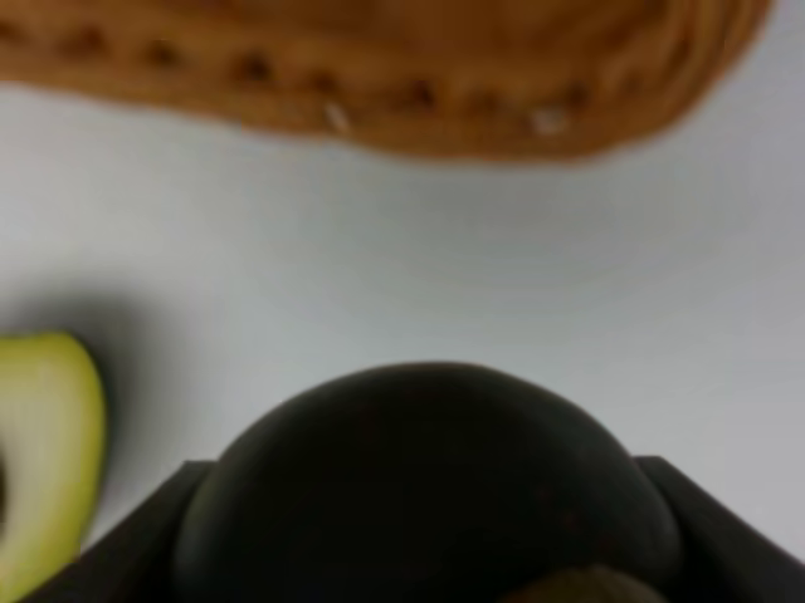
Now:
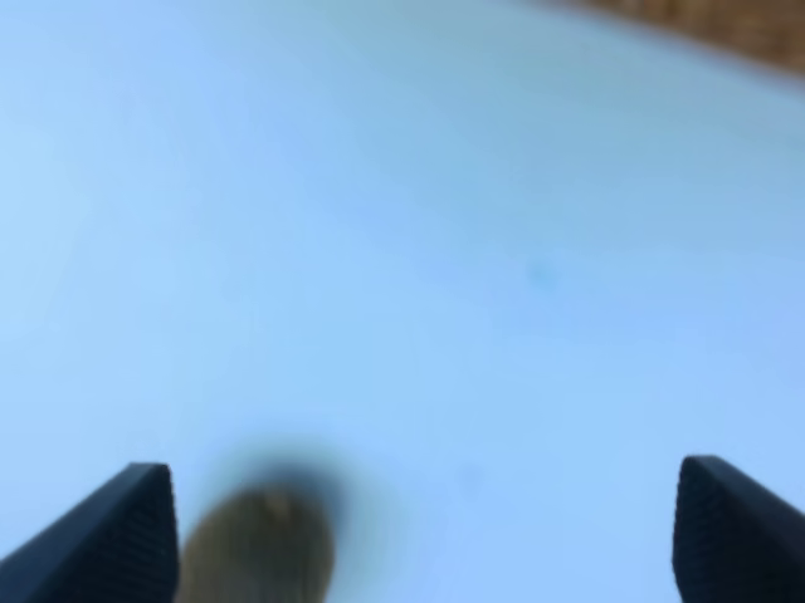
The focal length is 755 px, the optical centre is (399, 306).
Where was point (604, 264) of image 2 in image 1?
[171, 304]
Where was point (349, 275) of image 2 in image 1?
out of view
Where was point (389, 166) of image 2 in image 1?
out of view
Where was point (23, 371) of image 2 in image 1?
out of view
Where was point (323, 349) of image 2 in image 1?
out of view
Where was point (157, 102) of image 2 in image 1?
out of view
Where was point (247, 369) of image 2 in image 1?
out of view
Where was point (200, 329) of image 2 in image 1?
out of view
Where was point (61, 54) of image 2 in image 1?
out of view
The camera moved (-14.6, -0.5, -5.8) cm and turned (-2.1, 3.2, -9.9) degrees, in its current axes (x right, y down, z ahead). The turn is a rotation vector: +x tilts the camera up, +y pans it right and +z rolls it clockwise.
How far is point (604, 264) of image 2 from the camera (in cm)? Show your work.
In image 1: (171, 304)
Lens distortion: small
With the camera's turn undone = (171, 304) rotated by (2.1, -3.2, 9.9) degrees = (130, 232)
Parallax in x = 130 - 604 = -474 px
Pixels from centre = 130 - 399 = -269 px
Depth = (focal length * move right - pixels from centre * move ahead) / parallax = (755 * (-14.6) - (-269) * (-5.8)) / (-474) = (-11023 - 1560.2) / (-474) = -12583.2 / (-474) = 26.5 cm
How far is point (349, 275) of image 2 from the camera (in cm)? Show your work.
In image 1: out of view, so can't triangulate
Depth by eye ≈ 27.0 cm
